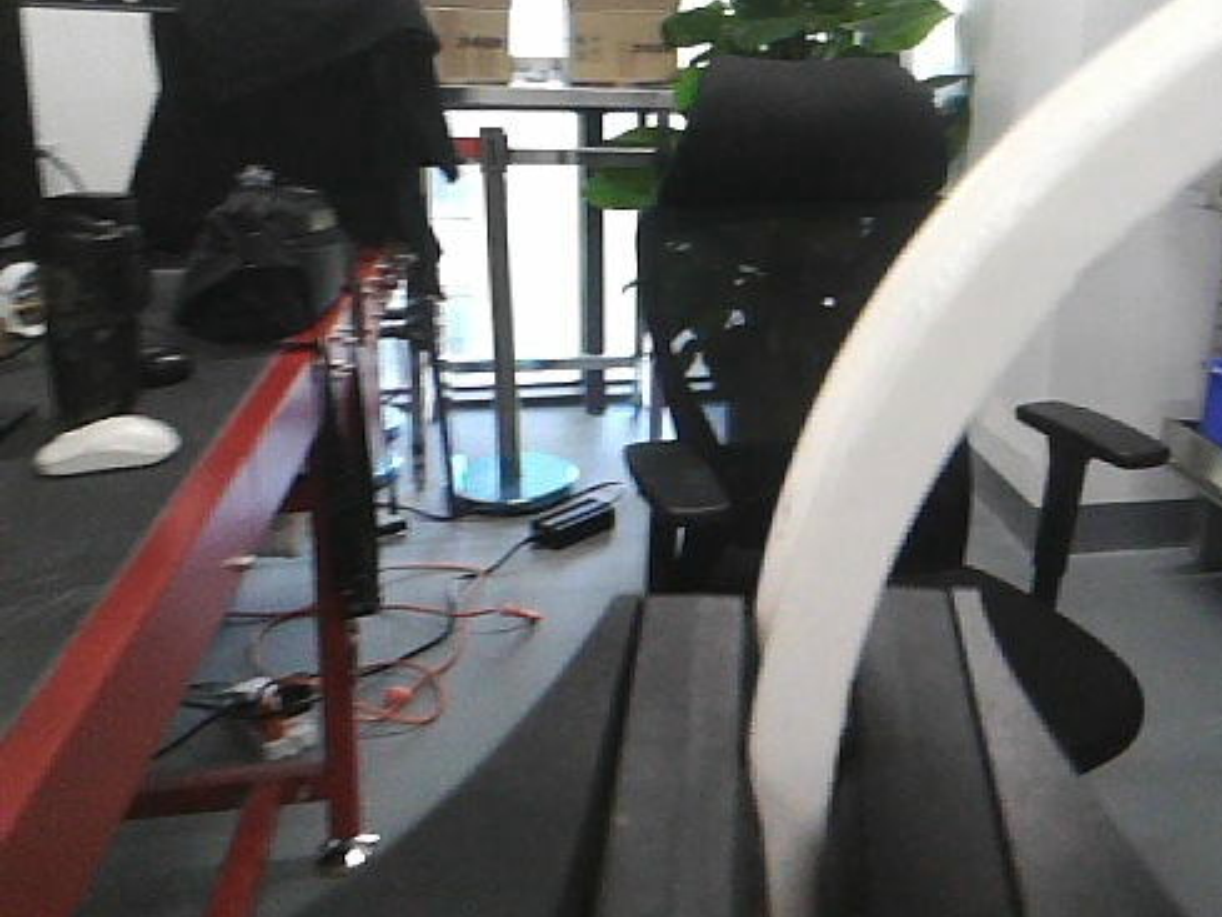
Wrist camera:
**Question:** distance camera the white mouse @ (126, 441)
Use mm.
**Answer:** That's 1034 mm.

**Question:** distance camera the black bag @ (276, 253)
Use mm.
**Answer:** That's 1359 mm.

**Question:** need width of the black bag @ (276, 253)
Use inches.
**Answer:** Maybe 7.1 in.

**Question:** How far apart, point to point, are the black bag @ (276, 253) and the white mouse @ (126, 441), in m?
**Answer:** They're about 0.368 m apart.

